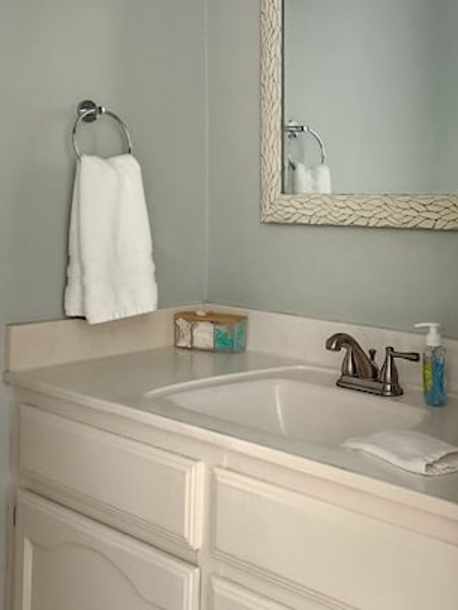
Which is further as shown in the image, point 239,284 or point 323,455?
point 239,284

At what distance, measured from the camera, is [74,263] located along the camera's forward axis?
2.03 m

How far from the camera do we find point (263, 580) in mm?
1443

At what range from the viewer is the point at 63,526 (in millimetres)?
1852

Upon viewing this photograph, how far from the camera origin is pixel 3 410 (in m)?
2.00

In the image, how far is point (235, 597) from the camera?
1.50 meters

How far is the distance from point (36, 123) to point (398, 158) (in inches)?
32.2

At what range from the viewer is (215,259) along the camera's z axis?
7.58 ft

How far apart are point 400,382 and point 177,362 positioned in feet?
1.75

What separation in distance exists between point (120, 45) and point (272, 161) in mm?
465

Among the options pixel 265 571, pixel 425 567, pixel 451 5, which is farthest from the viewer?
pixel 451 5

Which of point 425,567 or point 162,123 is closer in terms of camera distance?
point 425,567

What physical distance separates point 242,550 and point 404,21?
110 centimetres

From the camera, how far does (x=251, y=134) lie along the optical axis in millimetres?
2164

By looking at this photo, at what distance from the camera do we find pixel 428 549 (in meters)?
1.17

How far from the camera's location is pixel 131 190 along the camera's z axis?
203 centimetres

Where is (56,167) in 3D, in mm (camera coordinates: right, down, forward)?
(-395, -319, 2030)

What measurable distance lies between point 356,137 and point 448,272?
0.38 metres

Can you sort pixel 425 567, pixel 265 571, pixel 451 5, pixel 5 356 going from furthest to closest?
pixel 5 356, pixel 451 5, pixel 265 571, pixel 425 567

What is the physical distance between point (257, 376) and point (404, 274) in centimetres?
39

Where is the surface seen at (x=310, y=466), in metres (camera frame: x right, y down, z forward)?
(0.12, 0.24, 1.33)

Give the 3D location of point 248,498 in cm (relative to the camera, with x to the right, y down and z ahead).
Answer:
(3, 31, 145)

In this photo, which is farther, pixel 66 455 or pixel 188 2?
pixel 188 2
